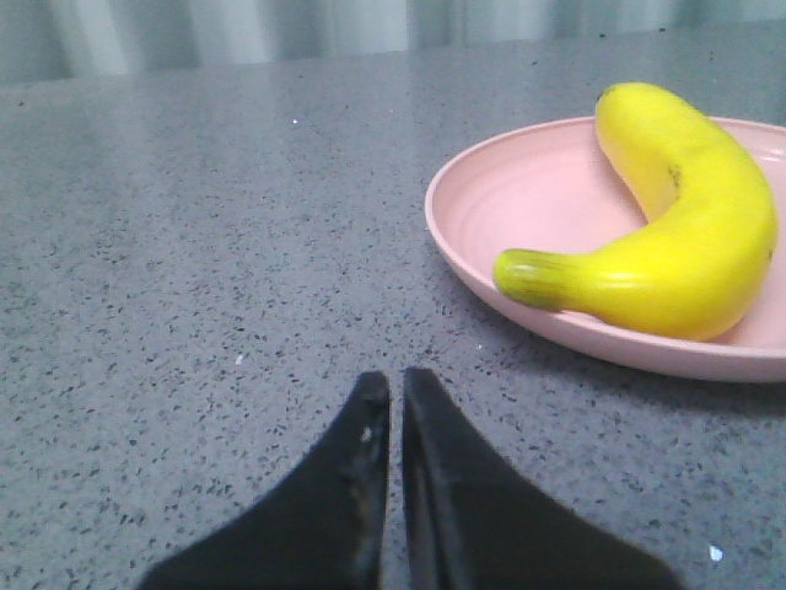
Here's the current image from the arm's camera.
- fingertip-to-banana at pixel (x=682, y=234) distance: 13.1 centimetres
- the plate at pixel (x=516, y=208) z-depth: 30.1 centimetres
